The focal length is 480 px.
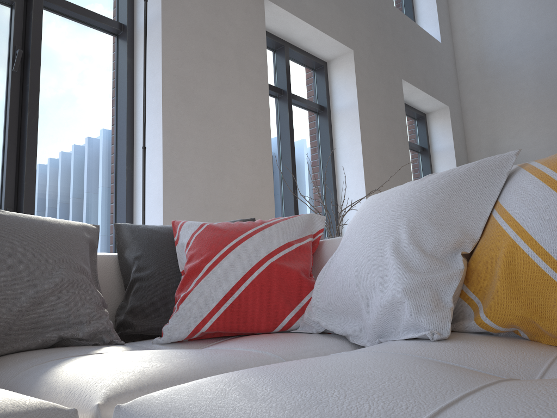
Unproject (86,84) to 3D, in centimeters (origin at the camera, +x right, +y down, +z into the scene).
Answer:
(-128, -83, 322)

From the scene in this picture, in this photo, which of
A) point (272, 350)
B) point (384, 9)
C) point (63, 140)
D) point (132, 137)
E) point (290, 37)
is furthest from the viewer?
point (384, 9)

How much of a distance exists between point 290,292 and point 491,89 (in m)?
6.37

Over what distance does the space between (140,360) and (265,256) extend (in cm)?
59

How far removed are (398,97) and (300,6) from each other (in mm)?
1738

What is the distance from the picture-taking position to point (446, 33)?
702cm

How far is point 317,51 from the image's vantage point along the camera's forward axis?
4.95 meters

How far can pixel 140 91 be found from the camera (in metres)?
3.27

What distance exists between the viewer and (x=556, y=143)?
6072mm

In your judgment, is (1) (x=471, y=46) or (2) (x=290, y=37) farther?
(1) (x=471, y=46)

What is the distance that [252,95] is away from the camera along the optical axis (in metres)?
3.71

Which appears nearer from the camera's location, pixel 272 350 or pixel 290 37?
pixel 272 350

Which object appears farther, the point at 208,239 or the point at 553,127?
the point at 553,127

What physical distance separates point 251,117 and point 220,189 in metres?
0.68

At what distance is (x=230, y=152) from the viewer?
11.3 feet

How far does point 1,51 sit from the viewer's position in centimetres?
286

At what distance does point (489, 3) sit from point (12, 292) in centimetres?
741

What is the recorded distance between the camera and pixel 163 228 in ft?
5.58

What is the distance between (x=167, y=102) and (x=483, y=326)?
262 cm

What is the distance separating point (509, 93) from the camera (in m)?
6.52

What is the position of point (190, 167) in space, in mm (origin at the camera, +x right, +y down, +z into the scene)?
(-578, -272, 3153)

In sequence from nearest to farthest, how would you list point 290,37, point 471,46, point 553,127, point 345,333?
point 345,333 → point 290,37 → point 553,127 → point 471,46

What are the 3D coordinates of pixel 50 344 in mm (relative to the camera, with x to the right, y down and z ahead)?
(-575, 340, 1215)
